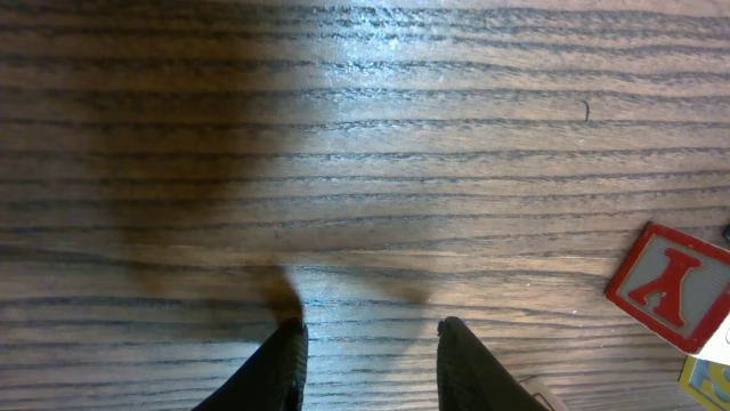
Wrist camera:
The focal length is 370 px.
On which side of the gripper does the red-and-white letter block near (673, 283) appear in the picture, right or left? right
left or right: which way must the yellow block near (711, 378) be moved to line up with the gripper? left
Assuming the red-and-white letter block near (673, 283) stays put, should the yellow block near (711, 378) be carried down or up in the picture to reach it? up
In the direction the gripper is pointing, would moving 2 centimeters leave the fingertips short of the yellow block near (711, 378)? yes
